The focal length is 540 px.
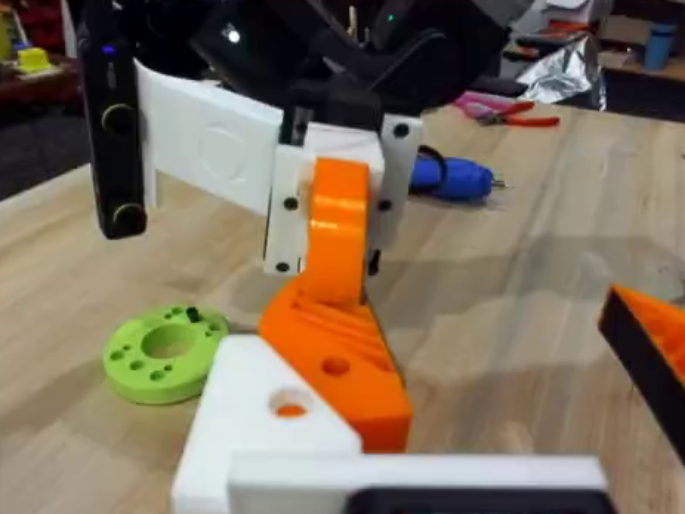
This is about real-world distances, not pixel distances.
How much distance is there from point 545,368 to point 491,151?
41.6 centimetres

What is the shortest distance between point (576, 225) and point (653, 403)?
428 mm

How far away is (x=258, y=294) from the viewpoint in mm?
469

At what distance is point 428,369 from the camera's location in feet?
1.284

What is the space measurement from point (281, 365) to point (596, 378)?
306 millimetres

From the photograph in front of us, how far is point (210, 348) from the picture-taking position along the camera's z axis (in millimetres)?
382

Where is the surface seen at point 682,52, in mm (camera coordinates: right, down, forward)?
(1176, -705, 1837)

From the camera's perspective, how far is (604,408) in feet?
1.186

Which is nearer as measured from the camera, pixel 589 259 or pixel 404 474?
pixel 404 474

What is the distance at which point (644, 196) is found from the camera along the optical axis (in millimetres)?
627

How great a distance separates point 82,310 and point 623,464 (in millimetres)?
416

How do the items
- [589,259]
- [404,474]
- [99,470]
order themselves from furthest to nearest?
[589,259]
[99,470]
[404,474]

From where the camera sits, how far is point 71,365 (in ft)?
1.306

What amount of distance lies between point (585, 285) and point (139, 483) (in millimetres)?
389

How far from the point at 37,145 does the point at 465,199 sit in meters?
2.922

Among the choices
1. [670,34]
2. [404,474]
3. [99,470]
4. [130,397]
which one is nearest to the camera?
[404,474]

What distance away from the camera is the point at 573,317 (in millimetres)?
441

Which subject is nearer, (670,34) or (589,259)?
(589,259)

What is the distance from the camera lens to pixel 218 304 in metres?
0.456

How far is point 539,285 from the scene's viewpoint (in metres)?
0.479

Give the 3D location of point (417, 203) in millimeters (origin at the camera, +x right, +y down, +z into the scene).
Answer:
(86, -60, 607)

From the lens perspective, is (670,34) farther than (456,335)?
Yes

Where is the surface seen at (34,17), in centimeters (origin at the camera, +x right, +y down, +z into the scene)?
(-198.7, -154.9, 355.5)
